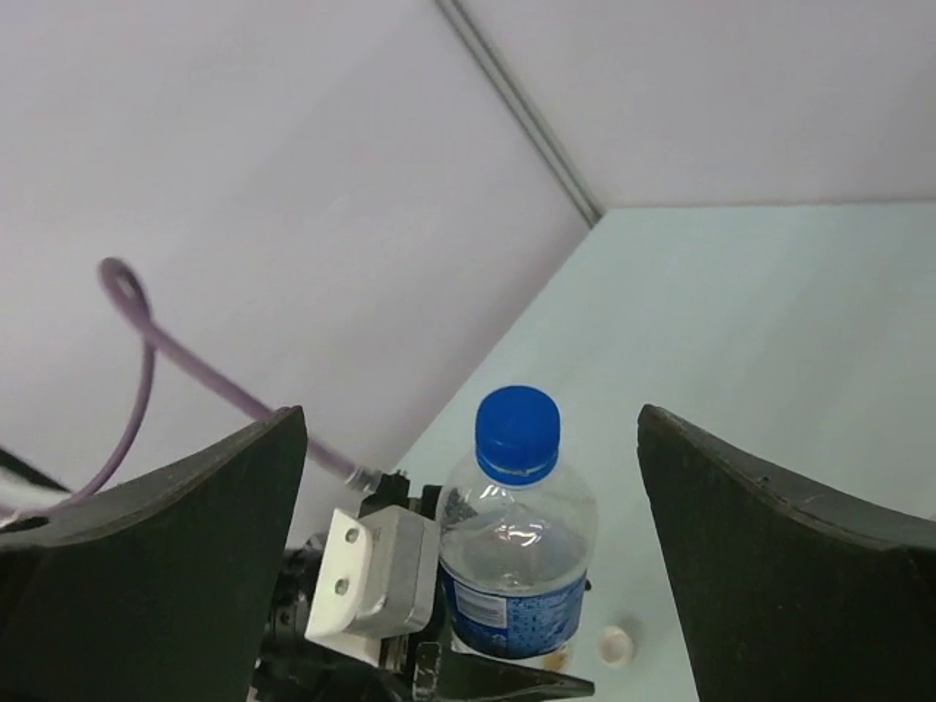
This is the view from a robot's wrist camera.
By the rule that equal-sized things look smaller with distance, which of two equal-sized objects at these positions would seem largest, the blue cap at column 518, row 417 or the white cap at column 616, row 644? the blue cap
When painting this scene from back to front, would the white cap at column 616, row 644 be painted before the blue cap at column 518, row 417? yes
If this photo were flipped upside down, would the white cap at column 616, row 644 appear below the blue cap at column 518, row 417? no
